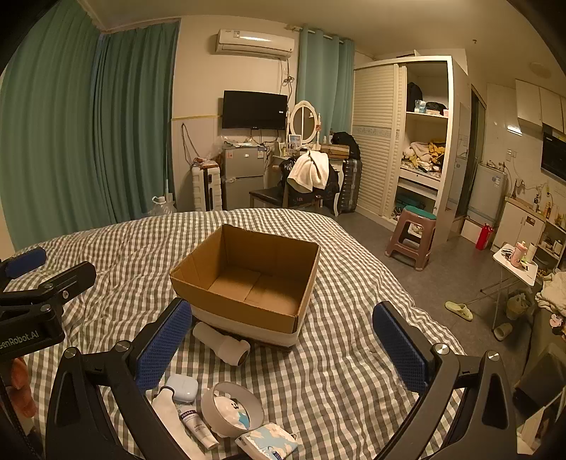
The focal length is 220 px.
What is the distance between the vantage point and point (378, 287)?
45.4 cm

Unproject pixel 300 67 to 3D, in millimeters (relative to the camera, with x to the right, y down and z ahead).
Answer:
(211, -2025, 2016)

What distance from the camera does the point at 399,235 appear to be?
171.7cm

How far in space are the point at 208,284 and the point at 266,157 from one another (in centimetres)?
201.6

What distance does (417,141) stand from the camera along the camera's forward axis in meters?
2.034

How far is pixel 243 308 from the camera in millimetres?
284

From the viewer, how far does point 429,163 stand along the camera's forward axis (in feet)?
6.270

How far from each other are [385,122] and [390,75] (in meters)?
0.607

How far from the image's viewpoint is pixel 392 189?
7.459 feet

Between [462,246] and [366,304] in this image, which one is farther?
[462,246]

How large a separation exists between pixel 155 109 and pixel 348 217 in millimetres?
2555

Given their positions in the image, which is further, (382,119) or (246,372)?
(382,119)

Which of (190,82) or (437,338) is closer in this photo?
(437,338)

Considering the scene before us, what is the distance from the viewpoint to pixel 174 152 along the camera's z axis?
1.983 m

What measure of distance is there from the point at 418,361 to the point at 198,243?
56.3 centimetres

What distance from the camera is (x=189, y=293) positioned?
309 millimetres

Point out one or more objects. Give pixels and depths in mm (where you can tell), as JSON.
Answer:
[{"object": "tissue pack", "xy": [267, 444]}, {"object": "open cardboard box", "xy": [248, 280], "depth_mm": 462}, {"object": "checked bed cover", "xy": [336, 354], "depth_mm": 330}, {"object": "small folding table", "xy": [525, 274]}, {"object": "white bowl", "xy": [232, 407], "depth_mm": 211}, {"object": "white earbud case", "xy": [182, 387], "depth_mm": 232}]

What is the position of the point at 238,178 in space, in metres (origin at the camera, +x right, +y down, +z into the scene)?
(-0.431, -0.570, 2.033)
